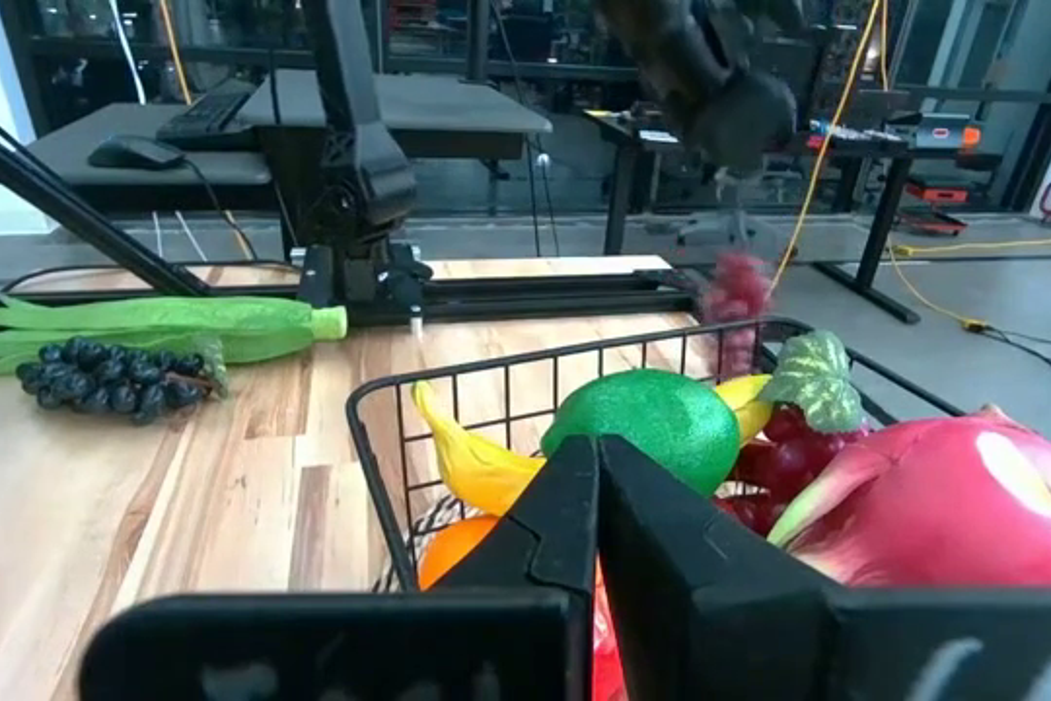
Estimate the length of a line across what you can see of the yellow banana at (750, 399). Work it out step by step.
Real size ~ 2.6 cm
Edges: (741, 379), (762, 425)
Apparent size = sqrt((762 - 741)**2 + (425 - 379)**2) = 51 px
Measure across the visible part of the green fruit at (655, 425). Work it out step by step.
Real size ~ 7.5 cm
Edges: (563, 403), (737, 446)
Apparent size = sqrt((737 - 563)**2 + (446 - 403)**2) = 179 px
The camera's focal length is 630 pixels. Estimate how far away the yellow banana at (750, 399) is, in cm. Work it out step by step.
Depth = focal length * real size / apparent size = 630 * 2.6 / 51 = 32.1 cm
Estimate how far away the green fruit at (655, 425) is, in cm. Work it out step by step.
Depth = focal length * real size / apparent size = 630 * 7.5 / 179 = 26.4 cm
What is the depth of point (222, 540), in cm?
37.3
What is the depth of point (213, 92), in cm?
123.1
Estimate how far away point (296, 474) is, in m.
0.429
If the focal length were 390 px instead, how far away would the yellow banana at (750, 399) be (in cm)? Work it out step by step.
Depth = focal length * real size / apparent size = 390 * 2.6 / 51 = 19.9 cm
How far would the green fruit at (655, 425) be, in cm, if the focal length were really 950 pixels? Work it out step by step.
Depth = focal length * real size / apparent size = 950 * 7.5 / 179 = 39.8 cm
